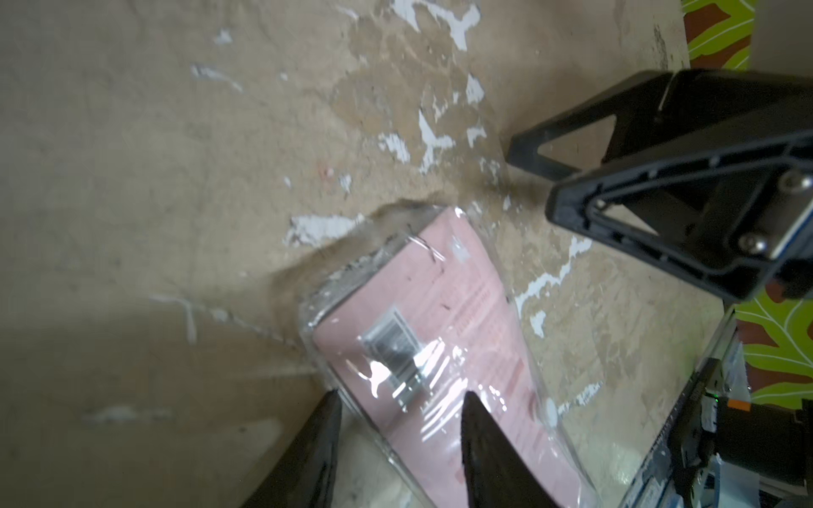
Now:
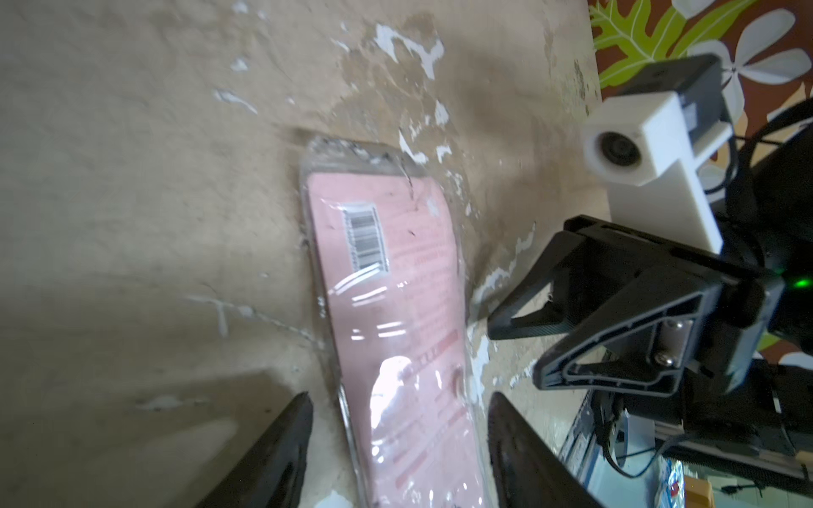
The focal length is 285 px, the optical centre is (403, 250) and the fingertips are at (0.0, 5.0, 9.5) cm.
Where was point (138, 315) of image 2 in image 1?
[90, 313]
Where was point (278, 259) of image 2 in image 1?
[261, 256]
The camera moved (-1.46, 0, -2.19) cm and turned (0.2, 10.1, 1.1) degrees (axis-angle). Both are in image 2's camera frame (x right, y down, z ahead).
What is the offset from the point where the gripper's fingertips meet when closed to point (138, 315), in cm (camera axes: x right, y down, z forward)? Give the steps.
Match in image 1: (90, 313)
Lens distortion: small
Corrected for the turn = (90, 313) rotated by (-0.2, -10.1, -1.1) degrees = (-48, 339)
Disparity in x = -48 - 138 = -186 px
Pixels from centre = -48 - 403 = -451 px
Depth = (focal length * move right - pixels from centre * move ahead) / disparity = (285 * (-1.46) - (-451) * (-2.19)) / (-186) = (-416.1 - 987.69) / (-186) = -1403.79 / (-186) = 7.5 cm
Right of the camera = (x - centre x) * depth / focal length = (138 - 403) * 7.5 / 285 = -7.0 cm
Down from the camera = (y - centre y) * depth / focal length = (315 - 250) * 7.5 / 285 = 1.7 cm
From the fingertips = (right, down, depth) - fingertips = (-7.0, 1.7, 7.5) - (0.0, 5.0, 9.5) = (-7.0, -3.3, -2.0) cm
Between the fingers? no
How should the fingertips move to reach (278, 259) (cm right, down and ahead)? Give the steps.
Match in image 1: (261, 256)
Lens distortion: small
Corrected for the turn = (261, 256) rotated by (-0.2, -10.1, -1.1) degrees = (192, 261)
Disparity in x = 192 - 278 = -86 px
Pixels from centre = 192 - 403 = -211 px
Depth = (focal length * move right - pixels from centre * move ahead) / disparity = (285 * (-1.46) - (-211) * (-2.19)) / (-86) = (-416.1 - 462.09) / (-86) = -878.19 / (-86) = 10.2 cm
Right of the camera = (x - centre x) * depth / focal length = (278 - 403) * 10.2 / 285 = -4.5 cm
Down from the camera = (y - centre y) * depth / focal length = (259 - 250) * 10.2 / 285 = 0.3 cm
From the fingertips = (right, down, depth) - fingertips = (-4.5, 0.3, 10.2) - (0.0, 5.0, 9.5) = (-4.5, -4.7, 0.7) cm
Between the fingers? no
